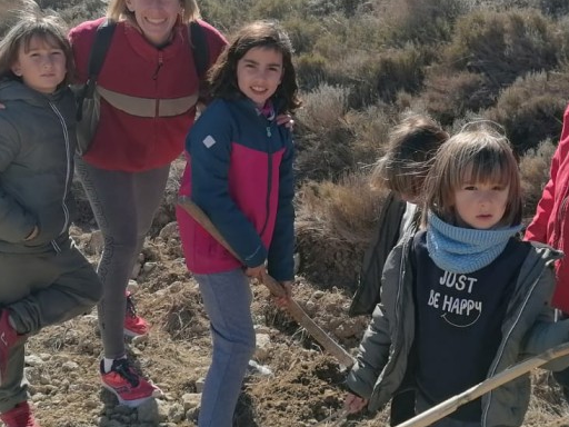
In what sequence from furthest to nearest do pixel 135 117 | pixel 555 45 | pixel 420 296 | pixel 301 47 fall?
pixel 301 47
pixel 555 45
pixel 135 117
pixel 420 296

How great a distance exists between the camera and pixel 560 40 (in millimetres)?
6497

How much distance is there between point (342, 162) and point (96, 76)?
2865mm

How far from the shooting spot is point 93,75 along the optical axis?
369cm

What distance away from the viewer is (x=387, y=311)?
2.68 meters

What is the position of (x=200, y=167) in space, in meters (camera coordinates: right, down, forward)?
(-0.31, -0.18, 3.15)

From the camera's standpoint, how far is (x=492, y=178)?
95.0 inches

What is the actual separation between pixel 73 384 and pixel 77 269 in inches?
33.1

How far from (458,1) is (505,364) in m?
5.59

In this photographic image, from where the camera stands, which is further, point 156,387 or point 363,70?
point 363,70

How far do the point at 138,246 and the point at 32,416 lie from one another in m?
0.88

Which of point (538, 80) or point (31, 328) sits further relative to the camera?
point (538, 80)

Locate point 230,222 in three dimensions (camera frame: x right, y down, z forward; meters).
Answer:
(-0.20, 0.03, 3.15)

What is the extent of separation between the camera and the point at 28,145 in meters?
3.43

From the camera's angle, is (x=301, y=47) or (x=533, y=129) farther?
(x=301, y=47)

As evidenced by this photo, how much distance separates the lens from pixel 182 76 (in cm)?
375

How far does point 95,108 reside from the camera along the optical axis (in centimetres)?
373

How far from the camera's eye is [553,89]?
19.6ft

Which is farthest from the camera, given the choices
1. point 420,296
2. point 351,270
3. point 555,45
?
point 555,45

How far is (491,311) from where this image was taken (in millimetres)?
2513

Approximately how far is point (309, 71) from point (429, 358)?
500cm

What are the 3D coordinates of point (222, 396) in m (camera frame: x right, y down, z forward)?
(-0.23, 0.69, 3.29)

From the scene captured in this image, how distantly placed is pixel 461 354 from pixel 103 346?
6.94 ft
